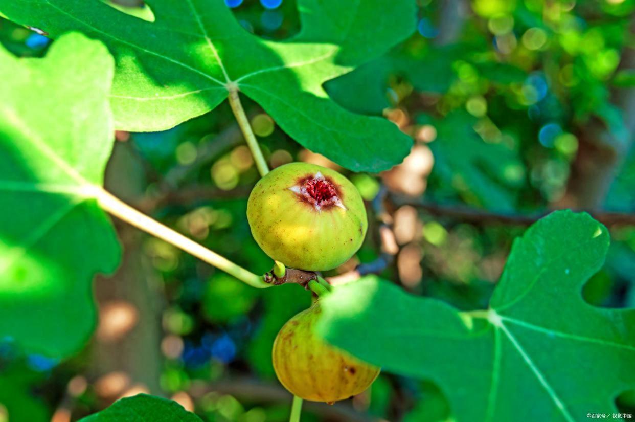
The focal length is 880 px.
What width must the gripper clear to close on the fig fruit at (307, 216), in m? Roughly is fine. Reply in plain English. About 0.05 m.
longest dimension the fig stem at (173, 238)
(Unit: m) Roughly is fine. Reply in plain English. About 0.07 m.
